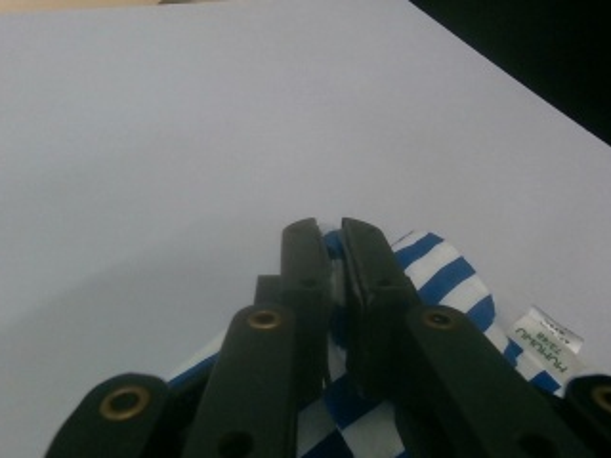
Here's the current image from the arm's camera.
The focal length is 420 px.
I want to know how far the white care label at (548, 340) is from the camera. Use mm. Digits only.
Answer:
197
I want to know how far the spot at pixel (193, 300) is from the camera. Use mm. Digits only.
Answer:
154
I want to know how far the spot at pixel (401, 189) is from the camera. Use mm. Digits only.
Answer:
238
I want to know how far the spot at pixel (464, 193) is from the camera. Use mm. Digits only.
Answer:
258
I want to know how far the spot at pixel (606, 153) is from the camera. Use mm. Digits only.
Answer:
370
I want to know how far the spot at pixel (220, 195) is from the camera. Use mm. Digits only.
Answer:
190
